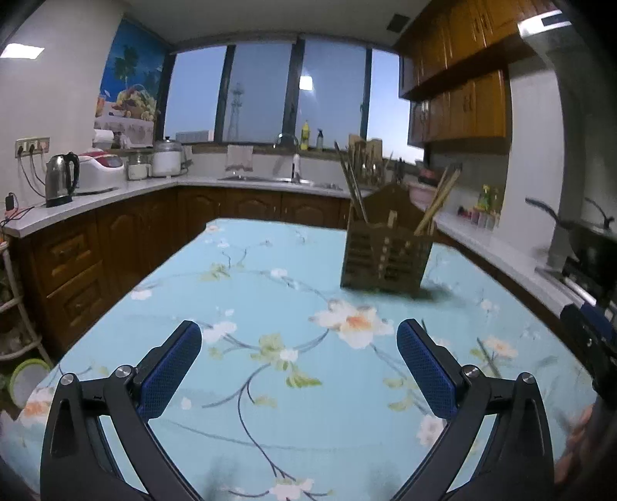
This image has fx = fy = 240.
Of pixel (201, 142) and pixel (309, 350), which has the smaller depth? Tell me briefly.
It looks like pixel (309, 350) is nearer.

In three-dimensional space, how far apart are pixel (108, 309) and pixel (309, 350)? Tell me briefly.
About 3.6ft.

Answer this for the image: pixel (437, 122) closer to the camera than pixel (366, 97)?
yes

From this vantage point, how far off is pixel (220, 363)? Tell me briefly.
I'd say 0.7ft.

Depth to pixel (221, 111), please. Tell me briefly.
That's 6.1ft.

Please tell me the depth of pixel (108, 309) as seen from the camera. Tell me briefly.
Looks like 2.8ft.

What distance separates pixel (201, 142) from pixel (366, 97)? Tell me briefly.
approx 5.1ft

